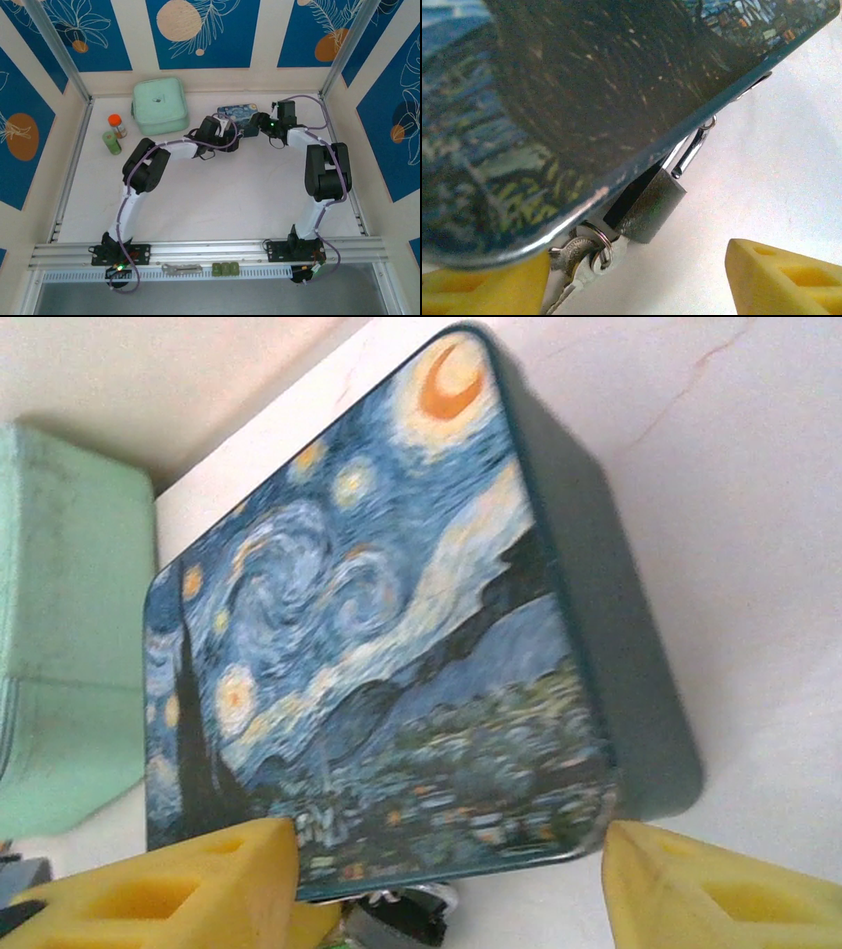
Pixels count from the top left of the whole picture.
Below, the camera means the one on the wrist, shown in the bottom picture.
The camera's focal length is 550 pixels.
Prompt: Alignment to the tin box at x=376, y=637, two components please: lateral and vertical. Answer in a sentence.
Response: Move the gripper 0.7 inches left and 0.6 inches up.

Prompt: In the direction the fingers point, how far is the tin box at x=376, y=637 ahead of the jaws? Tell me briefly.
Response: About 2.1 inches along the axis.

